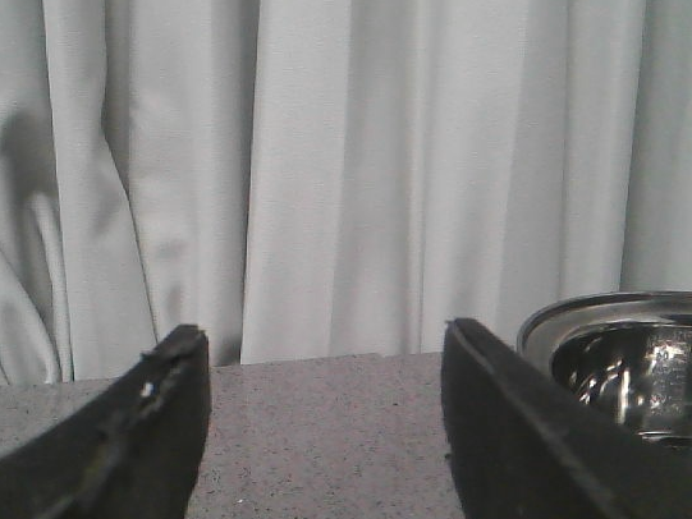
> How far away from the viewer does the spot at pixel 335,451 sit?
47.3 centimetres
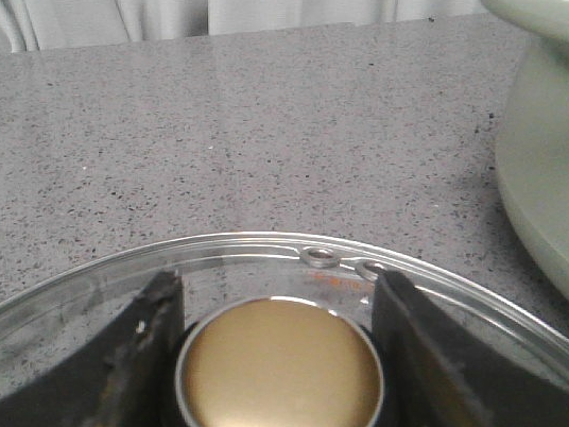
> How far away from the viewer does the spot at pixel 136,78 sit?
40.3 centimetres
